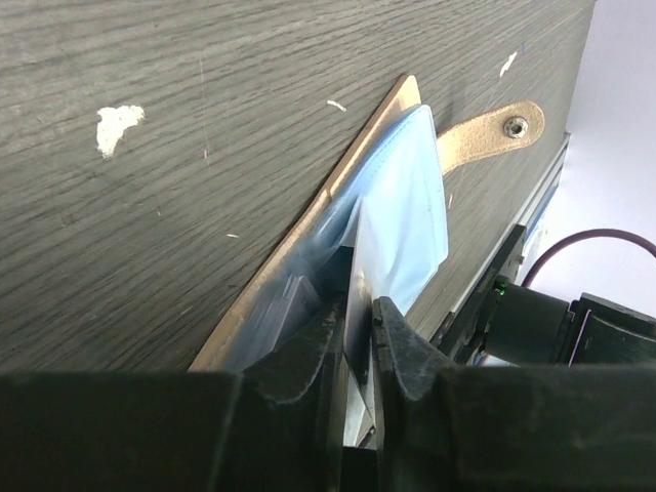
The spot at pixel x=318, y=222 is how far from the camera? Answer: About 13.4 cm
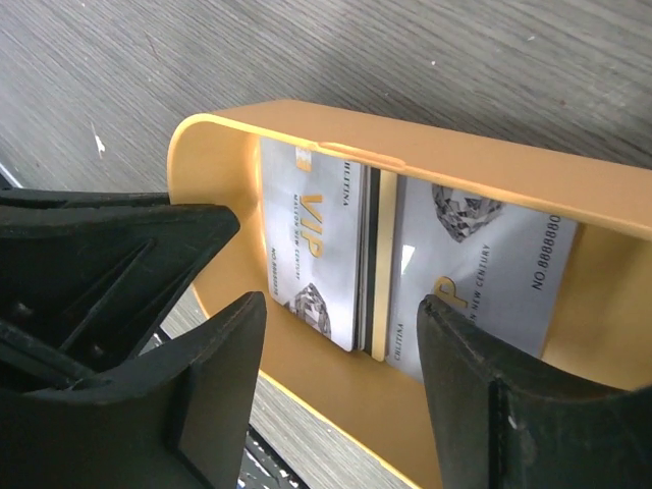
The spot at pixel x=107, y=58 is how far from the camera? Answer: About 26.7 cm
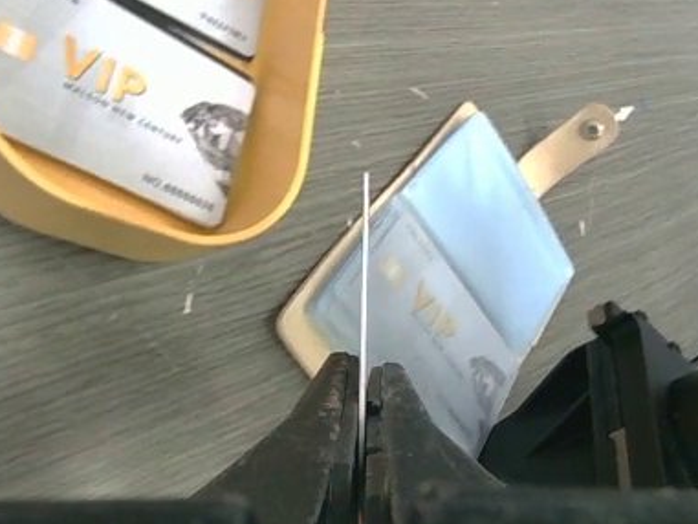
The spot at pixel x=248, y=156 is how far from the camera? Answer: About 26.9 cm
